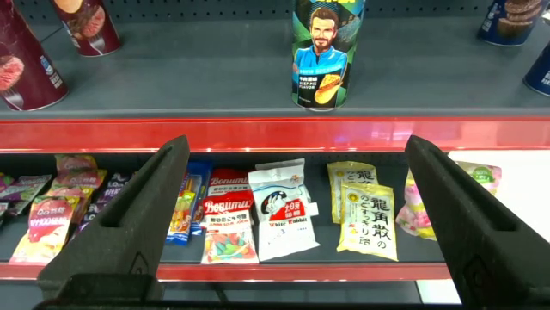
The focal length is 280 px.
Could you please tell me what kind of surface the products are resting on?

The products are on dark grey shelves with red front edges.

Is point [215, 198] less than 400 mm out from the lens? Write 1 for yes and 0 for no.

0

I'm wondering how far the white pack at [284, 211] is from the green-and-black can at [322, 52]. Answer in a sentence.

The estimated distance from the white pack at [284, 211] to the green-and-black can at [322, 52] is 472 mm.

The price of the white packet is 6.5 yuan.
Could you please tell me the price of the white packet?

6.5 yuan

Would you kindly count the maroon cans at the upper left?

There are two maroon cans at the upper left.

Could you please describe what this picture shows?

A gripper with two black fingers faces a shelving unit holding cylindrical cans on the upper level and colourful snack or candy packets on the lower level.

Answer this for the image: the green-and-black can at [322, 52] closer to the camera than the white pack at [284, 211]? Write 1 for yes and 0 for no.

1

